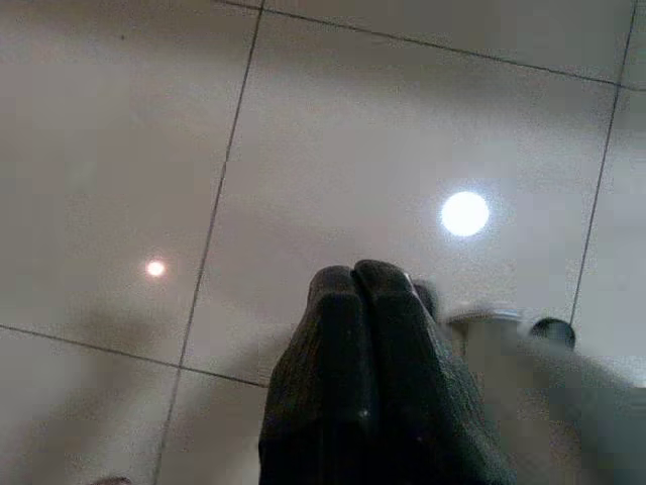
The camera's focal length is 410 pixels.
Tell me the distance from the viewpoint to the spot at pixel (x=304, y=135). In cm, please. Round it. 61
Need depth of the glossy tiled floor at (x=332, y=130) from the camera. In cm, please. Round it. 61
Using depth, how far is the glossy tiled floor at (x=332, y=130) from the spot at pixel (x=454, y=168)? In cm, please. Round it. 19
Please report the distance between the lens and the spot at pixel (x=420, y=280). In cm, please. Round it. 61
Can you tell how far the spot at pixel (x=454, y=168) is from the camera? In cm, please. Round it. 61
How far is the spot at pixel (x=593, y=275) to the spot at pixel (x=362, y=158)? In cm, please. Round it. 40
So how far away from us is the spot at pixel (x=362, y=158) in this picture? In cm, please. Round it. 61
In this picture, how far from the camera is the spot at pixel (x=593, y=275)? In cm, please. Round it. 63
